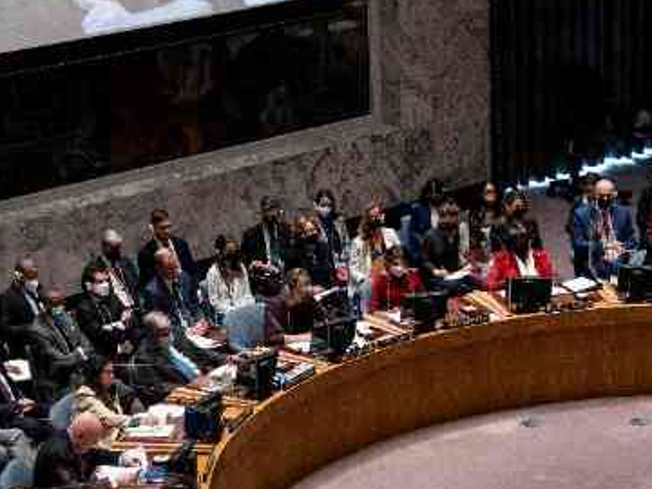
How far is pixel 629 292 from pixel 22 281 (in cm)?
400

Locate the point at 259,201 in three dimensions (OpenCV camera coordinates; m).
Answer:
(-0.55, -0.36, 16.11)

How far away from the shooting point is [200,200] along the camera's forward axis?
15591 mm

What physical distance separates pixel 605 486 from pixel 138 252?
4.30 meters

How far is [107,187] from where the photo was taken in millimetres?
15069

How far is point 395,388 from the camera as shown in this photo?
12.3m

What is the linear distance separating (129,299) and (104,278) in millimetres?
608

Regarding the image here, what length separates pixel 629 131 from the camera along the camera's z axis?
63.1 feet

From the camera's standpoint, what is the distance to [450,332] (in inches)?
490

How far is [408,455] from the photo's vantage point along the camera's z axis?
12259 millimetres

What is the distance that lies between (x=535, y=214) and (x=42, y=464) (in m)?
8.47

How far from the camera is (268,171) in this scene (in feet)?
52.8

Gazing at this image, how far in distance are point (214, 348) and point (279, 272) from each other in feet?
5.22

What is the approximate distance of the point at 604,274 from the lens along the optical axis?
1416 centimetres

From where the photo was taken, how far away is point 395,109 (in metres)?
17.1

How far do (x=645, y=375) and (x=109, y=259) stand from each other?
12.3ft

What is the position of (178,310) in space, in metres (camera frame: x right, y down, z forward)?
(-1.01, 0.45, 13.22)

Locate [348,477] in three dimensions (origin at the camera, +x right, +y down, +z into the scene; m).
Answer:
(0.14, 1.43, 11.91)
